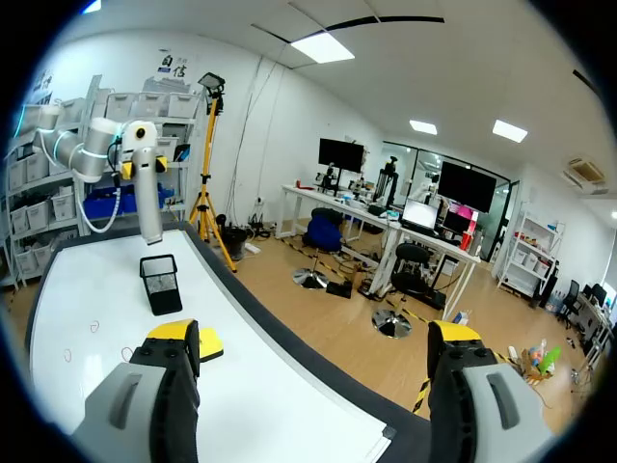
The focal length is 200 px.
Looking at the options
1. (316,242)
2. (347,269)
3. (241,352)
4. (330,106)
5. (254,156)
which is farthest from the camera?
(330,106)

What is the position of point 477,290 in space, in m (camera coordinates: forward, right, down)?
(2.374, 2.615, 0.870)

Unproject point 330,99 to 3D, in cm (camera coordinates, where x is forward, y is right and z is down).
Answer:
(332.5, 32.3, -266.1)

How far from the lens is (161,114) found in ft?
4.146

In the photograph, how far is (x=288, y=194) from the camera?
343.9 cm

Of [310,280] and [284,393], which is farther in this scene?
[310,280]

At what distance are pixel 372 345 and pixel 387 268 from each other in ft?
2.618

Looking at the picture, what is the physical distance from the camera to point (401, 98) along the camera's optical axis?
2.770 meters

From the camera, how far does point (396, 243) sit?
5.813ft

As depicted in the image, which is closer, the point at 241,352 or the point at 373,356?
the point at 241,352

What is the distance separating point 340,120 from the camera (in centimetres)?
375.4

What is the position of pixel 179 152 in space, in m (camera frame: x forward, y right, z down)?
(1.557, -1.311, -0.816)

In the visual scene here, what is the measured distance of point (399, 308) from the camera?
149.9 cm

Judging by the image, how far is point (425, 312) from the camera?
1766 millimetres

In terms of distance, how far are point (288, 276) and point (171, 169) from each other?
5.927 ft

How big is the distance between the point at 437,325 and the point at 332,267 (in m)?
2.320

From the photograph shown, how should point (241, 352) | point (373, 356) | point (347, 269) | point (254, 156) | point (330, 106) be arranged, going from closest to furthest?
point (241, 352) < point (373, 356) < point (347, 269) < point (254, 156) < point (330, 106)

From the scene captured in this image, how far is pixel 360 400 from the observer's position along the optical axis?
242 millimetres

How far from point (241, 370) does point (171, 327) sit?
256mm

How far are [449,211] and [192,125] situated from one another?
2.731m

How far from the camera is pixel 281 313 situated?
1.504 m

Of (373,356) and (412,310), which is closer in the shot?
(373,356)

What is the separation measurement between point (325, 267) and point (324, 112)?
2.903 meters
